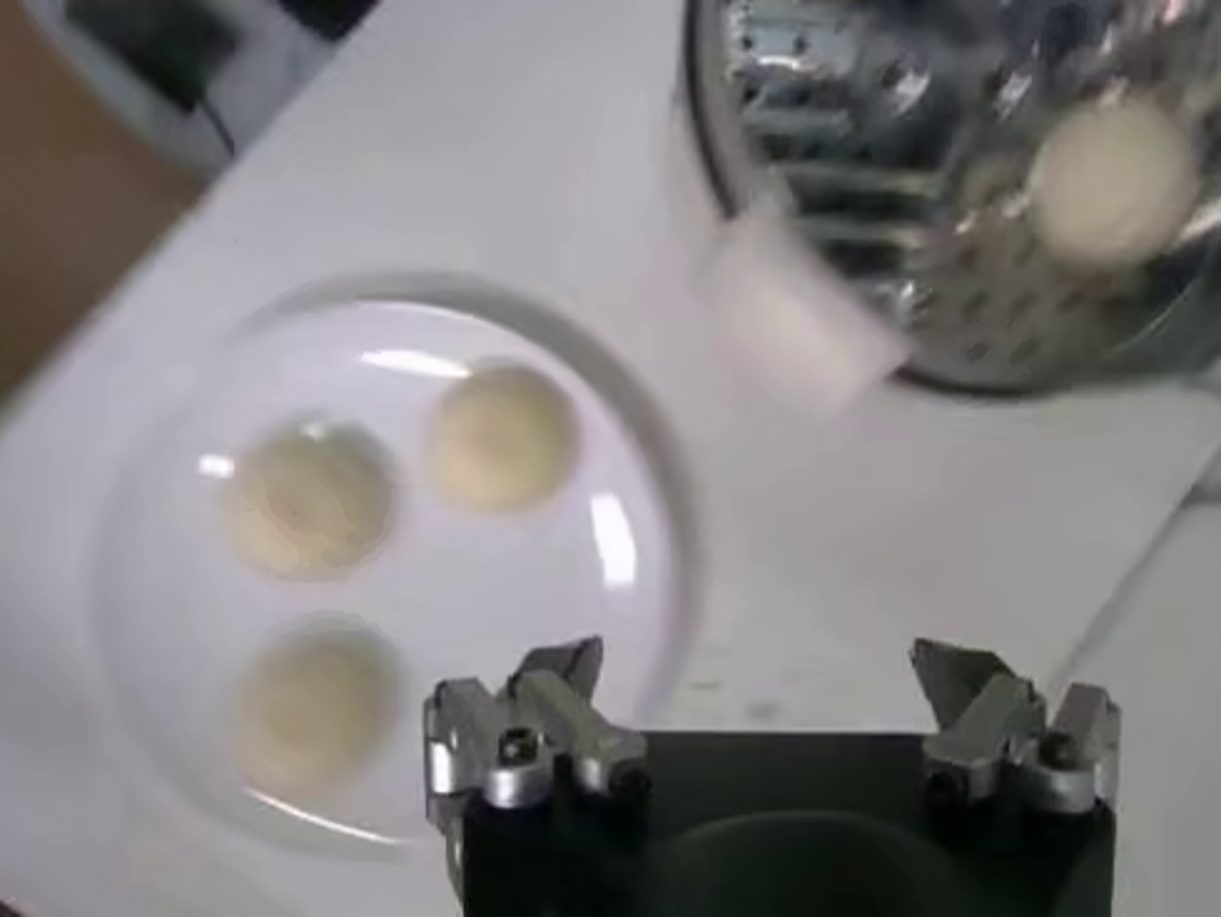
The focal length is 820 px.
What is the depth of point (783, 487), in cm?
49.1
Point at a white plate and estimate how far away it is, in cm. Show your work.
Location: (477, 586)
Edge pixels: (113, 710), (620, 419)
Span in pixels = sqrt((620 - 113)**2 + (710 - 419)**2) = 585 px
Real span ~ 31.4 cm
Depth = focal length * real span / span in pixels = 820 * 31.4 / 585 = 44.0 cm
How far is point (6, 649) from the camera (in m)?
0.428
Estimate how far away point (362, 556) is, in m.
0.453
